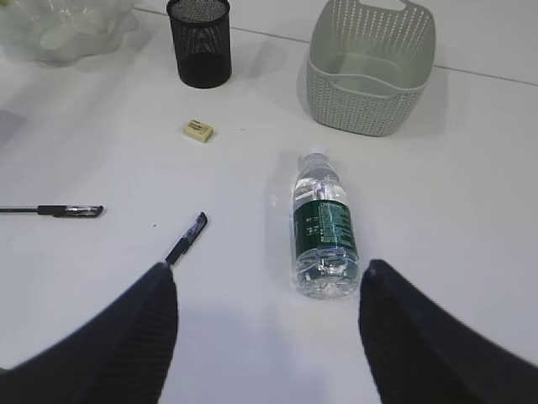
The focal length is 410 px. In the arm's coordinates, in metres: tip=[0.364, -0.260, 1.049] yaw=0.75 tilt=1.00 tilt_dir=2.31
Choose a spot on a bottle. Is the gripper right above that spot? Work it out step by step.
Bottle: at (325, 247)
Where the gripper would land: (251, 392)
Error right in the image ~ 0.066 m
Error up in the image ~ 0.113 m
Image right, in the arm's axes = (cos(yaw), sin(yaw)) = (cos(0.75), sin(0.75)) = (0.732, 0.682)
Image up, in the arm's axes = (-sin(yaw), cos(yaw)) = (-0.682, 0.732)
Move = error right * image right + error up * image up = 0.066 * (0.732, 0.682) + 0.113 * (-0.682, 0.732) = (-0.029, 0.128) m
Goal = tip + move = (0.364, -0.260) + (-0.029, 0.128) = (0.335, -0.132) m
Distance to move = sqrt((-0.029)**2 + 0.128**2) = 0.131 m
Lined up (within 0.02 m)? 0.131 >= 0.02, so no
